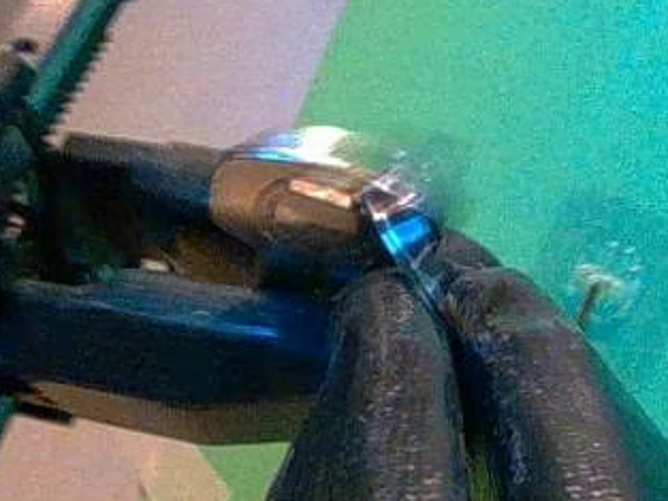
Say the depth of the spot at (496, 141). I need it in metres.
about 0.318 m
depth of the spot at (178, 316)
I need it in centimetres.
about 12.2 cm
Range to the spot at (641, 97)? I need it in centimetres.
about 27.5 cm
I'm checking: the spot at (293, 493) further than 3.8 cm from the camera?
yes
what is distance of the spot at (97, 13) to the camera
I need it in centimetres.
about 15.3 cm
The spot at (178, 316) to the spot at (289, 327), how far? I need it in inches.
about 0.7 in
